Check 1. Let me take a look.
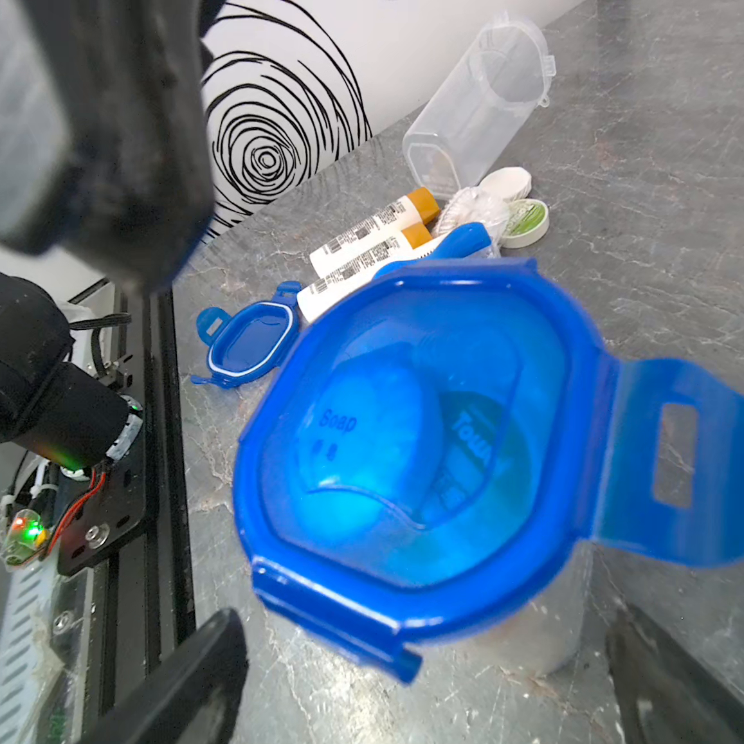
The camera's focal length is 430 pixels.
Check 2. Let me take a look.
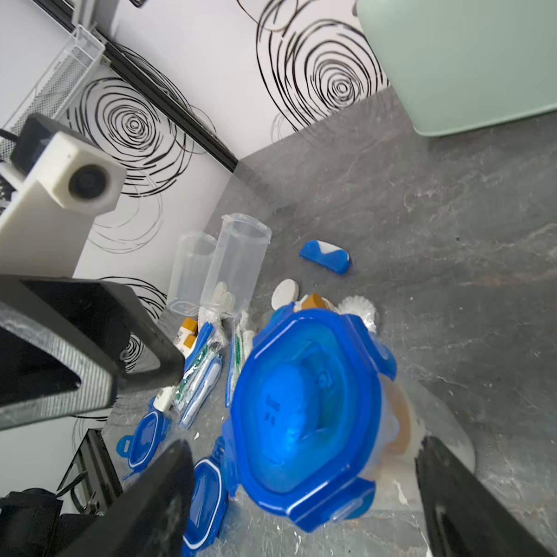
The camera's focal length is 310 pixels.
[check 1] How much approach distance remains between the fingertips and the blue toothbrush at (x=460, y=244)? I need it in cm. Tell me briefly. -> About 26.4cm.
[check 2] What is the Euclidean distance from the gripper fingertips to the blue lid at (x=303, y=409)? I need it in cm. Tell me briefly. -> 4.2cm, roughly.
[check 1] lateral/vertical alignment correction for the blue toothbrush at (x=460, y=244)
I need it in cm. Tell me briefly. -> Roughly 2.2cm right and 3.2cm up.
